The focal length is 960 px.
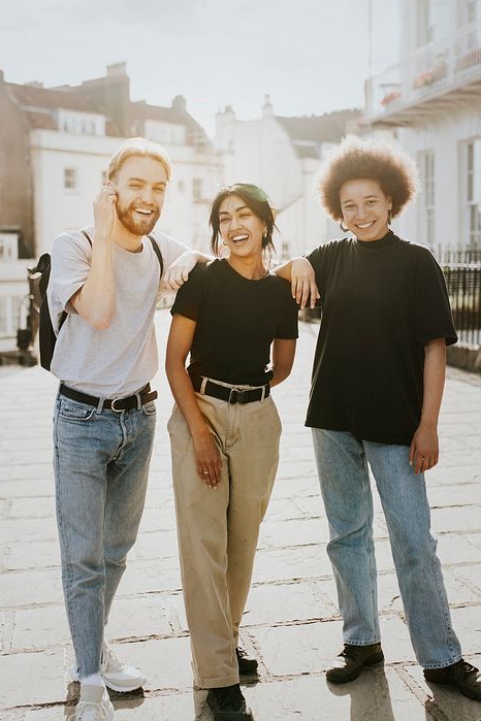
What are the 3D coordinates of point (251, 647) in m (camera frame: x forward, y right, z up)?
(3.62, 0.04, -1.07)

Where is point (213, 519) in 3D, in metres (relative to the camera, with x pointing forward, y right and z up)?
(3.12, -0.09, -0.52)

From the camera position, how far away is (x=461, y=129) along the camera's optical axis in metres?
18.7

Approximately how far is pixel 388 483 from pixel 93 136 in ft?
139

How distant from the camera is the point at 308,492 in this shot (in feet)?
19.5

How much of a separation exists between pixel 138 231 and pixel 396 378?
39.1 inches

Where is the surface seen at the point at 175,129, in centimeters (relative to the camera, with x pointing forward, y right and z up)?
(4923, -335, 1199)

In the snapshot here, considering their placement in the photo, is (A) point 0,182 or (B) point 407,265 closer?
(B) point 407,265

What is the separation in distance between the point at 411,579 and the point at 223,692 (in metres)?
0.73

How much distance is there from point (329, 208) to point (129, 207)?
841 millimetres

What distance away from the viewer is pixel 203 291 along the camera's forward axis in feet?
10.1

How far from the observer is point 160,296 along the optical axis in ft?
10.6

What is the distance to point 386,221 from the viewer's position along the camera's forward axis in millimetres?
3328

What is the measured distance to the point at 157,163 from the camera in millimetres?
3020

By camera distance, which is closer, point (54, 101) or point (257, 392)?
point (257, 392)

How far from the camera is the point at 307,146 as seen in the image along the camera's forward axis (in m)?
46.7

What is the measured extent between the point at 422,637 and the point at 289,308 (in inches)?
47.1

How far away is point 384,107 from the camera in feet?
67.7

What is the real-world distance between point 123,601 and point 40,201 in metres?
39.8

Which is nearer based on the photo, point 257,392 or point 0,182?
point 257,392

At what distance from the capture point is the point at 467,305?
1346 centimetres
